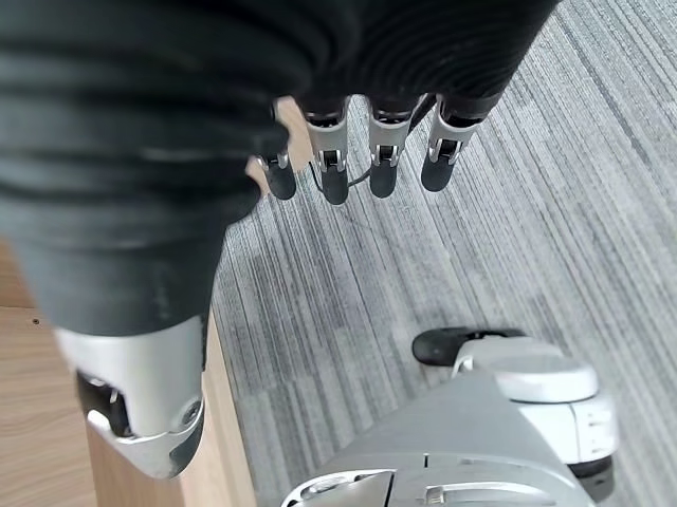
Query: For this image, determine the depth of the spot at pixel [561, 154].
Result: About 0.574 metres.
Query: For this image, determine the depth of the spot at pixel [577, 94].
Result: About 0.580 metres.
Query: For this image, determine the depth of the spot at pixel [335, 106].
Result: About 0.120 metres.
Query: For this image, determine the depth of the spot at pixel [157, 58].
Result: About 0.044 metres.
